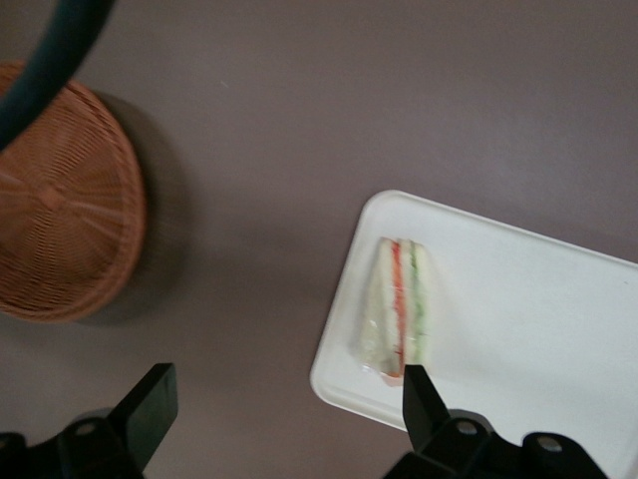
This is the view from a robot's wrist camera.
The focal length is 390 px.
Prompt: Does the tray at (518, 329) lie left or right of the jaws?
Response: Right.

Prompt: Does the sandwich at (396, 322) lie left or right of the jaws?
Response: Right.

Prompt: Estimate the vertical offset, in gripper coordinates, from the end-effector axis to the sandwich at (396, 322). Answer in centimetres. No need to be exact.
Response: Down 8 cm.

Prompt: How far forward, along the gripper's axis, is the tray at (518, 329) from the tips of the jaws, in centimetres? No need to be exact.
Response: 25 cm.

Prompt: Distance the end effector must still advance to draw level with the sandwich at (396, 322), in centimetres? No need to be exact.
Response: 26 cm.

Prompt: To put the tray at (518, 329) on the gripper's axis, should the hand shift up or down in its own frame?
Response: Down.

